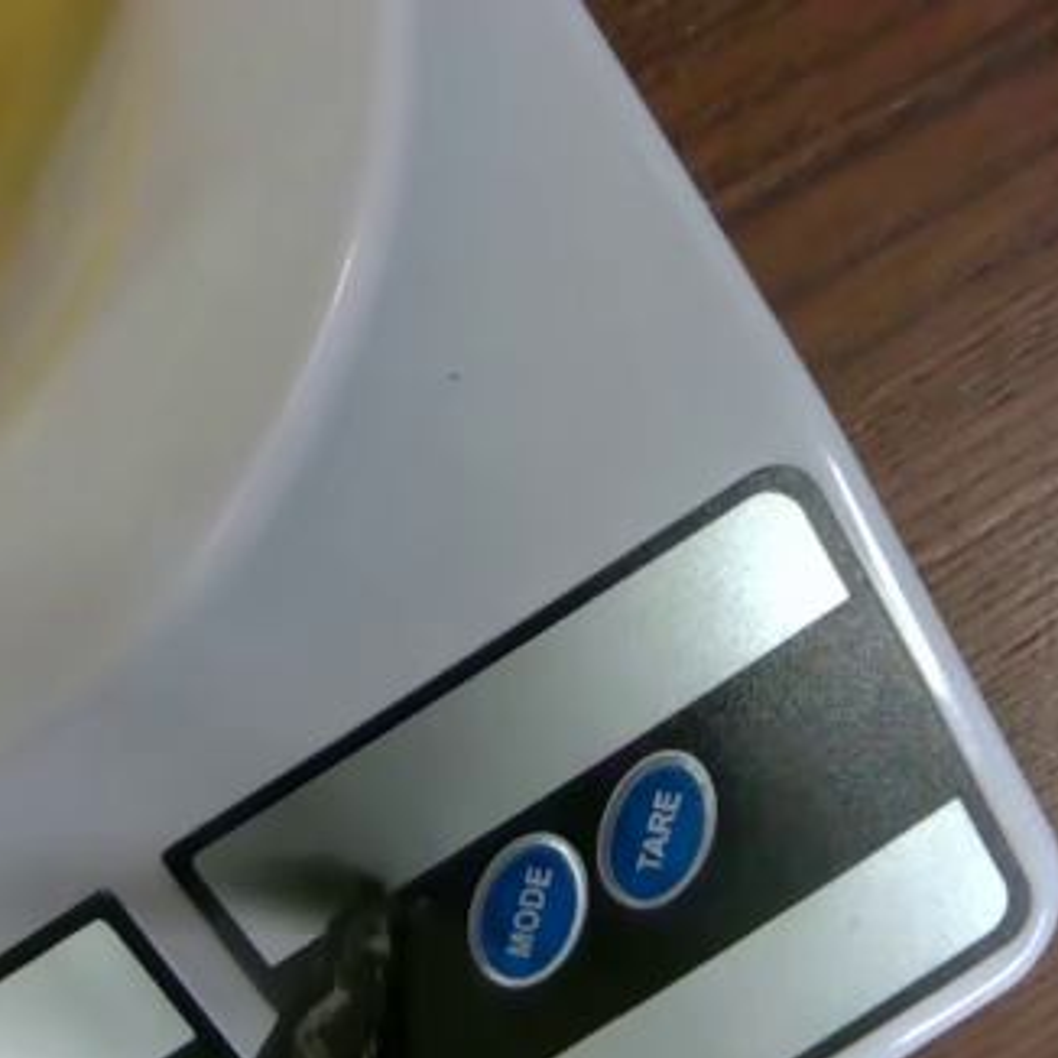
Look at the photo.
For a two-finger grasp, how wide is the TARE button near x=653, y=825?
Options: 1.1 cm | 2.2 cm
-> 1.1 cm
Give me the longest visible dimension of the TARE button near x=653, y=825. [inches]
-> 0.6 in
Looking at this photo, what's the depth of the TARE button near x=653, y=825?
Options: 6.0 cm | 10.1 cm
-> 10.1 cm
